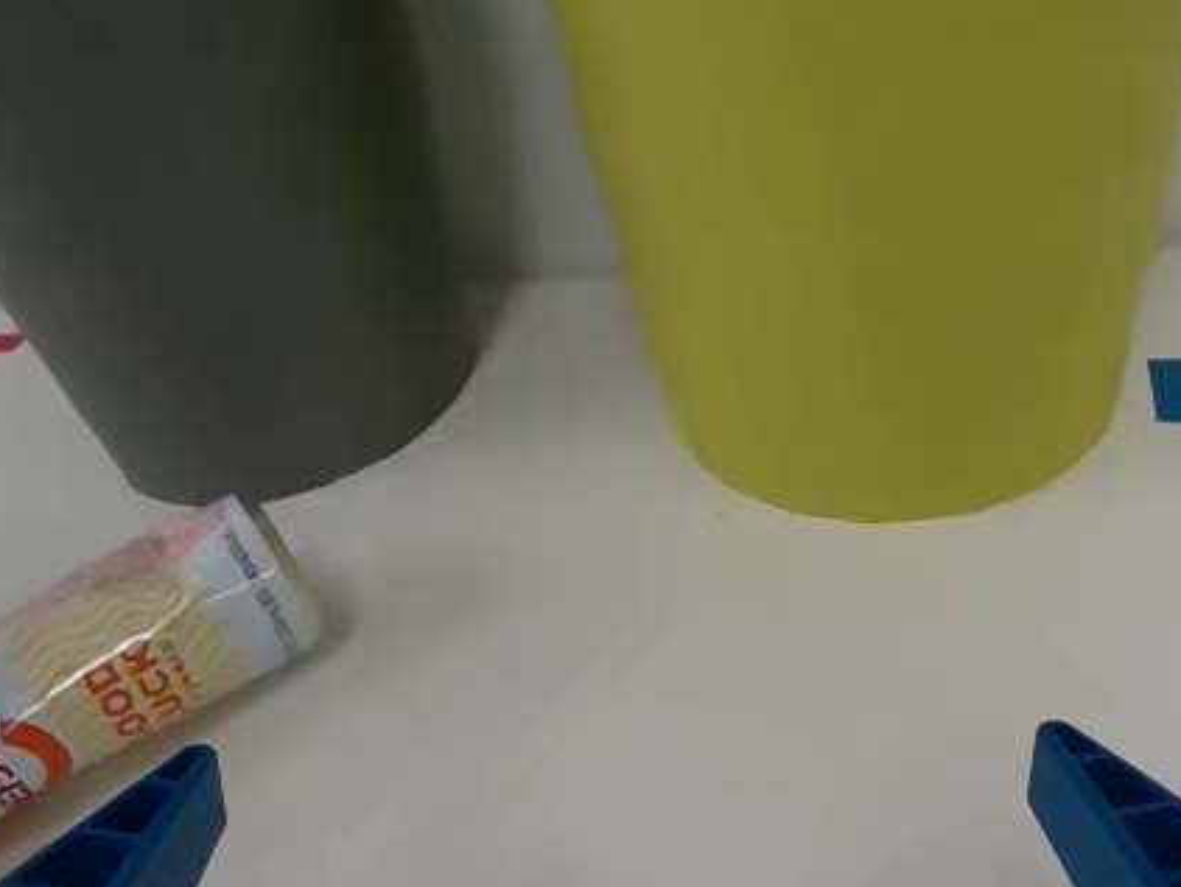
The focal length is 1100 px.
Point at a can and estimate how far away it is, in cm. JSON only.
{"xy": [127, 664], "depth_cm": 29.4}
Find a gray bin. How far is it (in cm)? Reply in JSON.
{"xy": [230, 155], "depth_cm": 33.4}
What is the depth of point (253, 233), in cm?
35.0
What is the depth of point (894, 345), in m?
0.30
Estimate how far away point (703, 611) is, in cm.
32.6
